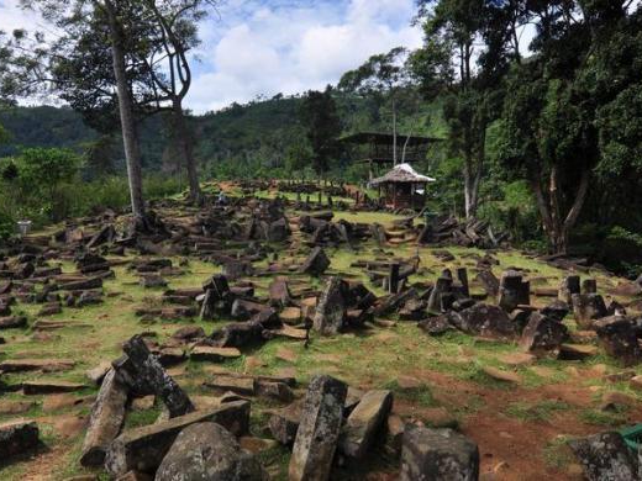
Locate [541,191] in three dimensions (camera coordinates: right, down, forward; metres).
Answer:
(6.86, -1.53, 16.69)

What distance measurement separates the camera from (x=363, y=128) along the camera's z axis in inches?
2282

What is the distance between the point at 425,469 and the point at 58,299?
23.0 feet

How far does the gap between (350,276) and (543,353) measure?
453 centimetres

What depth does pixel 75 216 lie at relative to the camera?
2024 cm

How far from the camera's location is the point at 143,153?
74.6 metres

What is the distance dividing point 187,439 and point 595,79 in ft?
46.0

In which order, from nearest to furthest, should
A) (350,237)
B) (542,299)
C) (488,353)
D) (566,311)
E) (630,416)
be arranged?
1. (630,416)
2. (488,353)
3. (566,311)
4. (542,299)
5. (350,237)

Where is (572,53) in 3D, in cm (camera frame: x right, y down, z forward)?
(712, -536, 1527)

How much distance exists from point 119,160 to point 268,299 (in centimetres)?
6867

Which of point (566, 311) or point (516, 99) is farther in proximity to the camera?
point (516, 99)

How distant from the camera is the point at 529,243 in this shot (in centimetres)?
1898

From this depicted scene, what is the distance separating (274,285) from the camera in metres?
7.63

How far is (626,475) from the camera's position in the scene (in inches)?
107

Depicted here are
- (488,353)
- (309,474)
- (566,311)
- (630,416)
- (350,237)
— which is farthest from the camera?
(350,237)

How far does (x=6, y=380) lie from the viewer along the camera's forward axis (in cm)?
438

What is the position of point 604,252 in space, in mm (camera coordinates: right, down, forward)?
(9441, 396, 18071)

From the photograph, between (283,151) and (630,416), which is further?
(283,151)

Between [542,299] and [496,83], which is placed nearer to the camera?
[542,299]

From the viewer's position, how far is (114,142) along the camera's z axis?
1173 inches

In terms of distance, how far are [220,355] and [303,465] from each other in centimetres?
247

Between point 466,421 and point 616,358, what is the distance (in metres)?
2.44

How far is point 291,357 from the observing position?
5145 millimetres
